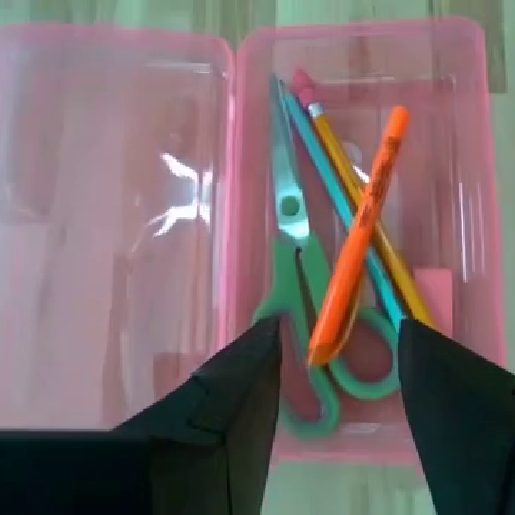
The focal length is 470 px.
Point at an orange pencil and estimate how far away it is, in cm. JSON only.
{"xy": [325, 345], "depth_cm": 21.7}
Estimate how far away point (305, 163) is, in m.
0.255
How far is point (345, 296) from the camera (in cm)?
22.1
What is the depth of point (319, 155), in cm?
25.2
